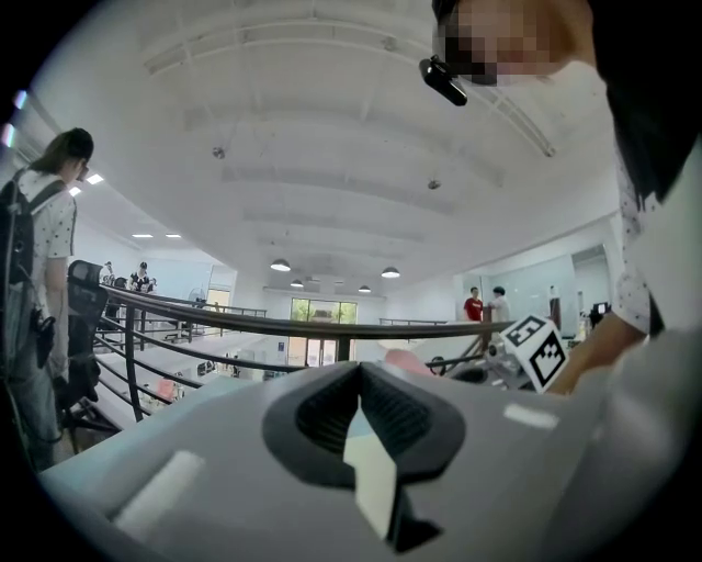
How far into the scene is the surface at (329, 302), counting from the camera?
Roughly 644.0cm.

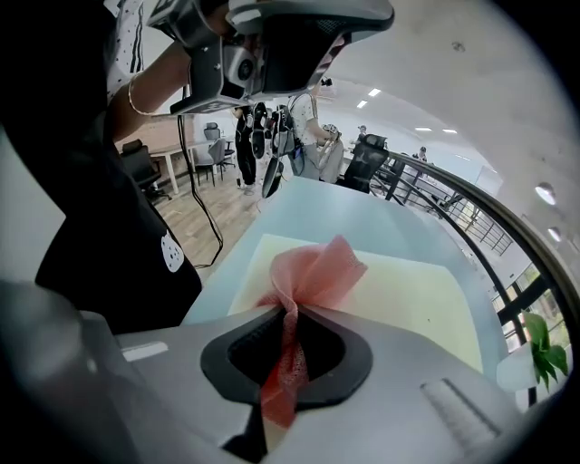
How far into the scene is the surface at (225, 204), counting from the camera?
Roughly 184.7cm.

